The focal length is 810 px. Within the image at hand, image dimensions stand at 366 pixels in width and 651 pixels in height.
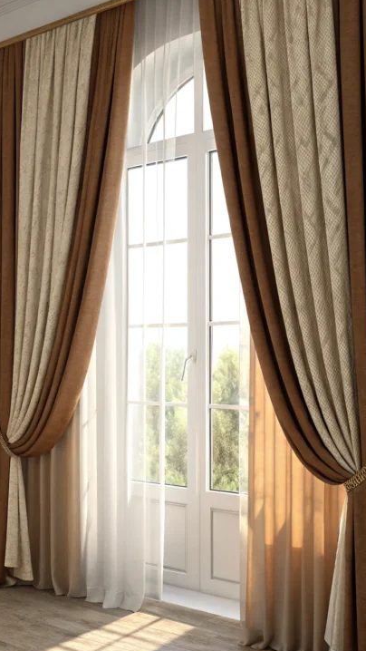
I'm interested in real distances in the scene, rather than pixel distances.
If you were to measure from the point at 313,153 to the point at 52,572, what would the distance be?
245cm

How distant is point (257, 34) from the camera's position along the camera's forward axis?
3.30 meters

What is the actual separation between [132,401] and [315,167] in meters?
1.48

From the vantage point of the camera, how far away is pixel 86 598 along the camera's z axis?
13.1 ft

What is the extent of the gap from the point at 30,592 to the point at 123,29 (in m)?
2.84

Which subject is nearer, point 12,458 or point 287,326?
point 287,326

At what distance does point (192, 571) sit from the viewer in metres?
3.99

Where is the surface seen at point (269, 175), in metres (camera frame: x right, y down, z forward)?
(0.35, -0.60, 3.23)

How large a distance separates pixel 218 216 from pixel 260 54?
33.8 inches

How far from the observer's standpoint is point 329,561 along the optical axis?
125 inches

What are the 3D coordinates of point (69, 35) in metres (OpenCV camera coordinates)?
(-0.58, -1.49, 4.13)

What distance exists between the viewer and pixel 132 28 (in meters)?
3.87

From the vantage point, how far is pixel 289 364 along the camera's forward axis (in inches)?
126

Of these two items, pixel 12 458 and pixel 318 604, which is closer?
pixel 318 604

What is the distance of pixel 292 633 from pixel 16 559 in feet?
5.22

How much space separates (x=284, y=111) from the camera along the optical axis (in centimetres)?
323

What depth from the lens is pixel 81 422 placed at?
13.5 ft

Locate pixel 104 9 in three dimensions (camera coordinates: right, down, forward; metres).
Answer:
(-0.39, -1.56, 3.96)

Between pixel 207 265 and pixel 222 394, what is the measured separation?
632 millimetres

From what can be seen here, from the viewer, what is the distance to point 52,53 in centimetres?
421
